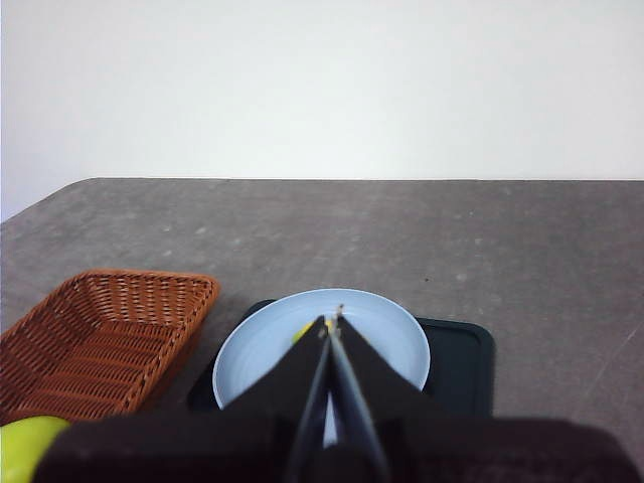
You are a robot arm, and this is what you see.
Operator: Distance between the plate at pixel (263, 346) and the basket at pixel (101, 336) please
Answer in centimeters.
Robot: 19.5 centimeters or so.
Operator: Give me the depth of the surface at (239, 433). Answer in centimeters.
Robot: About 5.5 centimeters from the camera.
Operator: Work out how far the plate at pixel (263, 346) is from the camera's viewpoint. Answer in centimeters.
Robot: I'd estimate 45.6 centimeters.
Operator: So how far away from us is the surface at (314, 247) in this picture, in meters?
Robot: Maybe 0.633 meters.
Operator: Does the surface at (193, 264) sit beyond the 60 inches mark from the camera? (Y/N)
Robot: N.
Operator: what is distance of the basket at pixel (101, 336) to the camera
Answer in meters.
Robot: Close to 0.508 meters.
